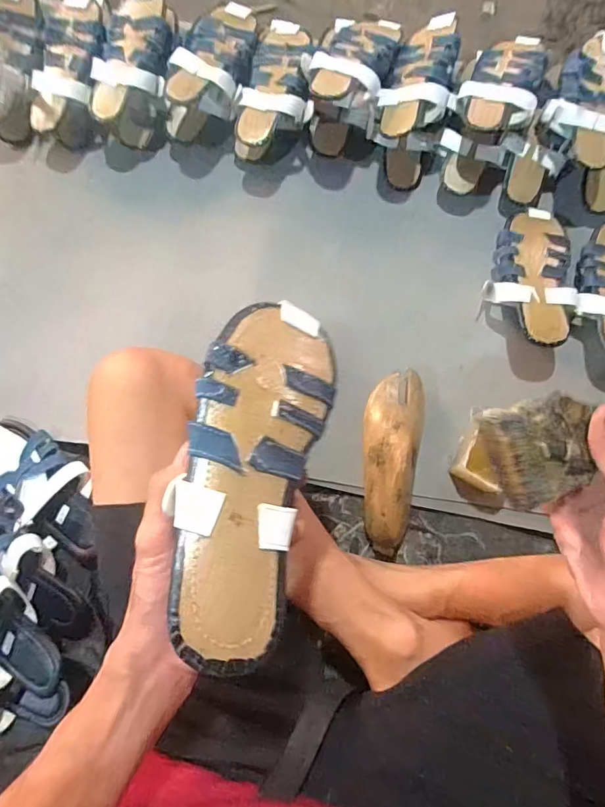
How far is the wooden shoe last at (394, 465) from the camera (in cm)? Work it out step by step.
Edge pixels: (399, 372), (380, 559)
Actual size ~ 24.5 cm
Apparent size = sqrt((399 - 380)**2 + (559 - 372)**2) = 188 px
Focal length ~ 440 px
Depth = focal length * actual size / apparent size = 440 * 24.5 / 188 = 57.3 cm
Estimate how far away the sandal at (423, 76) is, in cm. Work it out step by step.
Edge pixels: (437, 15), (400, 138)
Actual size ~ 18.7 cm
Apparent size = sqrt((437 - 400)**2 + (138 - 15)**2) = 128 px
Depth = focal length * actual size / apparent size = 440 * 18.7 / 128 = 64.3 cm
